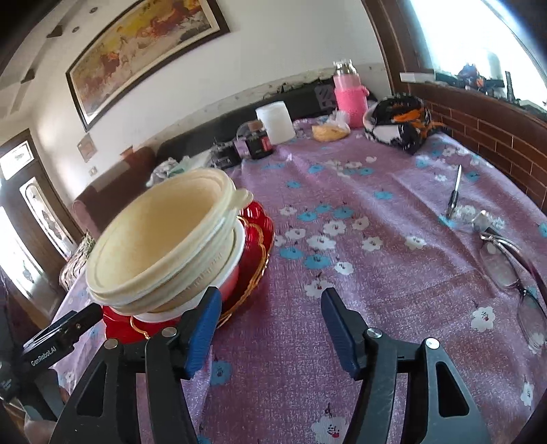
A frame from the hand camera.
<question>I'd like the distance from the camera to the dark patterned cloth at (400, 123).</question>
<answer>It's roughly 0.285 meters from the lens.</answer>
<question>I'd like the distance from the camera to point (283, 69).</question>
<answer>It's roughly 1.311 meters from the lens.</answer>
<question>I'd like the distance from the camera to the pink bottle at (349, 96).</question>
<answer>It's roughly 0.403 meters from the lens.</answer>
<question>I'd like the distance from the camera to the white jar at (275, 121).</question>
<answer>It's roughly 0.489 meters from the lens.</answer>
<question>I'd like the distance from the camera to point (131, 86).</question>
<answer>It's roughly 1.295 meters from the lens.</answer>
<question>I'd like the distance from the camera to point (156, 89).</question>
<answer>It's roughly 1.372 meters from the lens.</answer>
